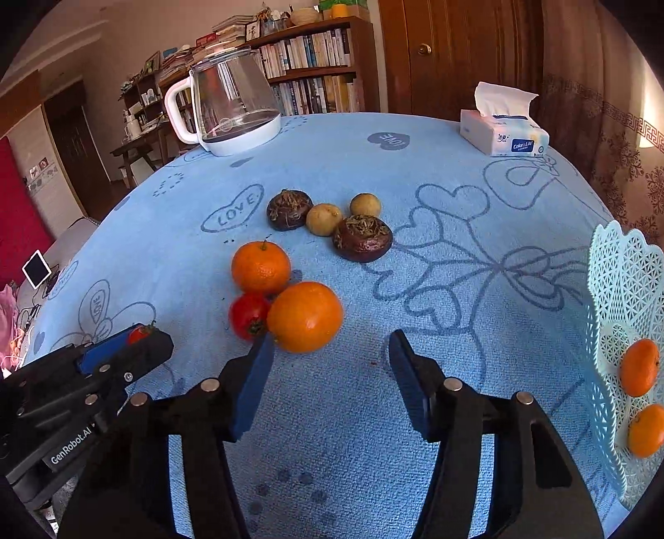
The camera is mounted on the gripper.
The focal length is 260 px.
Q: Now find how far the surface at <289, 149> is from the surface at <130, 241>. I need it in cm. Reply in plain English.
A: Roughly 25.3 cm in a straight line.
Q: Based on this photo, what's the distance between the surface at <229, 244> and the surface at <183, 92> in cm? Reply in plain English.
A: Approximately 206.4 cm.
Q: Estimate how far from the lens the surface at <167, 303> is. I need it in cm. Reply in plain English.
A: Estimated at 17.8 cm.
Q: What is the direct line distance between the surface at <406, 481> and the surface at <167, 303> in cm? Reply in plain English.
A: The distance is about 20.6 cm.
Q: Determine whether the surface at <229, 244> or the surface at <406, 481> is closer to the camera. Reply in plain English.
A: The closer one is the surface at <406, 481>.
